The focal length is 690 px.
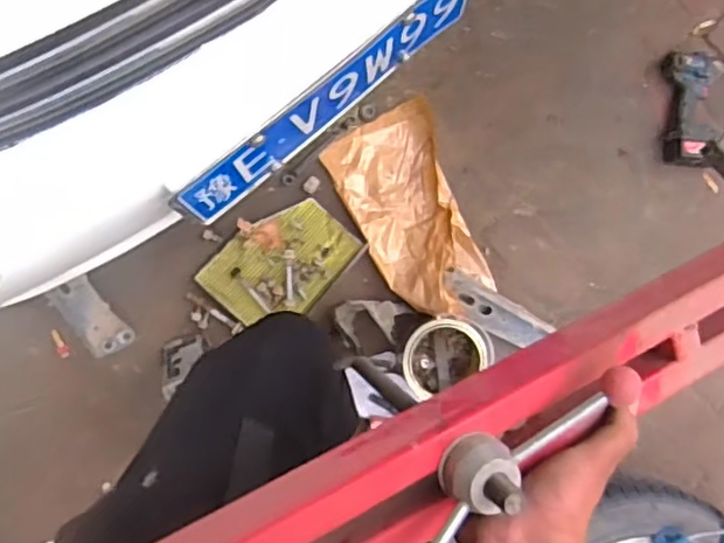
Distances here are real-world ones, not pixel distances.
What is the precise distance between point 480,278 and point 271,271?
404 mm

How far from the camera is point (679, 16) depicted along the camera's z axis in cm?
127.9

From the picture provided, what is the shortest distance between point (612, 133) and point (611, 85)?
0.095m

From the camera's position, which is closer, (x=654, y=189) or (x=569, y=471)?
(x=569, y=471)

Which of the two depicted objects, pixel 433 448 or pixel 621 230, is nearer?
pixel 433 448

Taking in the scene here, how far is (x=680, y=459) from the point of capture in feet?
4.652

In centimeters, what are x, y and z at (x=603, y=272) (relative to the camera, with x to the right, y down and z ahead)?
(50.2, 0.2, 139.1)

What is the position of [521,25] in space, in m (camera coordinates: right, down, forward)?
(0.317, -0.491, 1.323)

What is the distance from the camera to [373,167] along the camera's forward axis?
1337 millimetres

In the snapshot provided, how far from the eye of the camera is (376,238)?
1.336 m

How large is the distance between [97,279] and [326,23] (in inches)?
25.44

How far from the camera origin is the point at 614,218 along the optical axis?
1.372 m

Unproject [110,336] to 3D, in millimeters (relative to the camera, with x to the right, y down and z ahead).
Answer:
(-454, 116, 1349)

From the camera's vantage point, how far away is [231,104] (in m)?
1.409

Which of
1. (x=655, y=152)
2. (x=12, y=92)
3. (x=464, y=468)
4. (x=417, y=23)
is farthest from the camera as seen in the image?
(x=655, y=152)

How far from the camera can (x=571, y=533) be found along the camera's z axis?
44.4 cm

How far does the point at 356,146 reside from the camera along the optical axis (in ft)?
4.370

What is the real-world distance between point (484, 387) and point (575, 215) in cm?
98.0

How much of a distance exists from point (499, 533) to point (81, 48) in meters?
0.495

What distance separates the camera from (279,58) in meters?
1.390

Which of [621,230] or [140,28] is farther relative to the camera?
[621,230]

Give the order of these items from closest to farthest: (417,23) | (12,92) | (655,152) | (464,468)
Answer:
(464,468), (12,92), (417,23), (655,152)

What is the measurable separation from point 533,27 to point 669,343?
994mm
